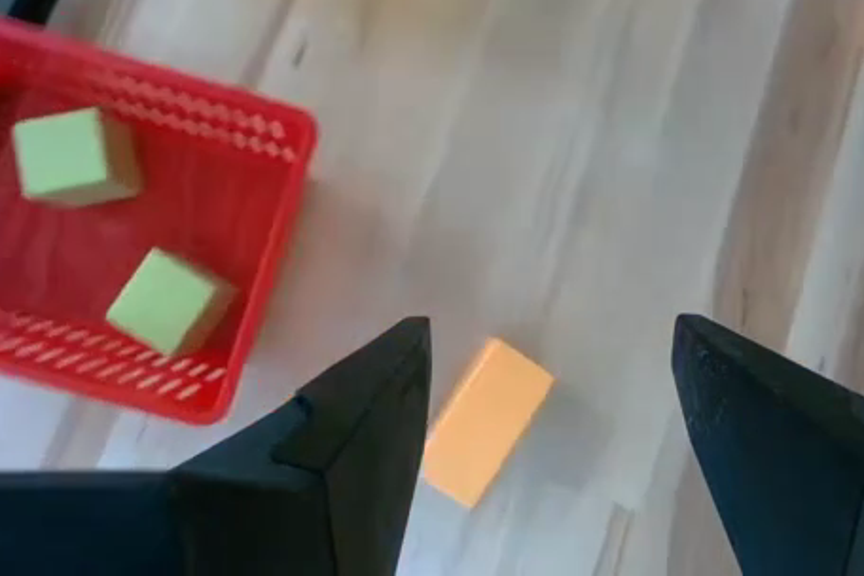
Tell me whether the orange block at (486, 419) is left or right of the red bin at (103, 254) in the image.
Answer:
right
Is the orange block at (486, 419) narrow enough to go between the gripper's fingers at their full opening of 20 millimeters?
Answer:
no
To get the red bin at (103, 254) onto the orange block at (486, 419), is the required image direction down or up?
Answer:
down
